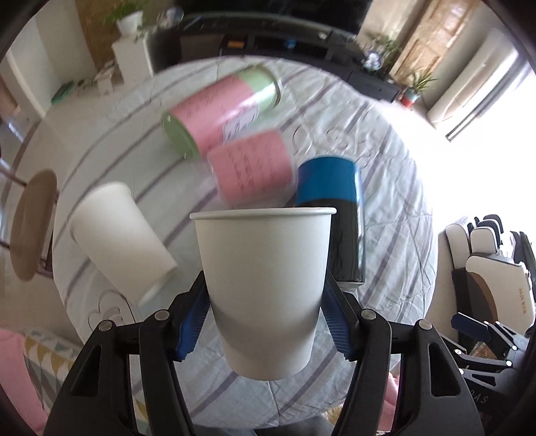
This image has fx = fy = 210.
the striped grey cloth located at (321, 115) is the destination; in depth from the camera, the pink-wrapped cup located at (252, 168) goes farther
In image terms, the vertical direction the striped grey cloth located at (321, 115) must move to reach the white paper cup located at (263, 259) is down.
the striped grey cloth located at (321, 115) is the destination; in depth from the camera, the white paper cup located at (263, 259) goes farther
The vertical direction in the picture that takes the pink-wrapped cup located at (252, 168) to the white paper cup located at (263, 259) is down.
